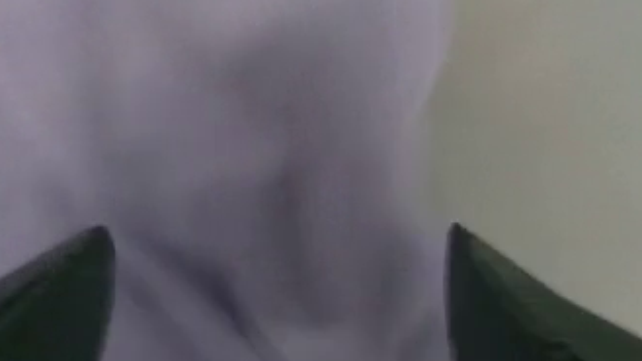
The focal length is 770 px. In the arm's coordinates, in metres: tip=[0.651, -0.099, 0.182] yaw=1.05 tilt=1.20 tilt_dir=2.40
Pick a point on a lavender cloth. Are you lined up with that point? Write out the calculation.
Lavender cloth: pixel (162, 30)
Spot straight below the gripper: (137, 285)
Gap right in the picture ≈ -0.008 m, ignoring height (the point only appears right of the landing spot because of the viewpoint)
Gap up in the picture ≈ 0.064 m
Picture right, in the arm's axes = (cos(yaw), sin(yaw)) = (cos(1.05), sin(1.05)) = (0.498, 0.867)
Picture up, in the arm's axes = (-sin(yaw), cos(yaw)) = (-0.867, 0.498)
Move = gap right × picture right + gap up × picture up = -0.008 × (0.498, 0.867) + 0.064 × (-0.867, 0.498) = (-0.059, 0.025) m
Target = tip + move = (0.651, -0.099) + (-0.059, 0.025) = (0.592, -0.074) m
Distance to move = √((-0.059)² + 0.025²) = 0.064 m
Lined up (within 0.02 m)? 0.064 ≥ 0.02, so no
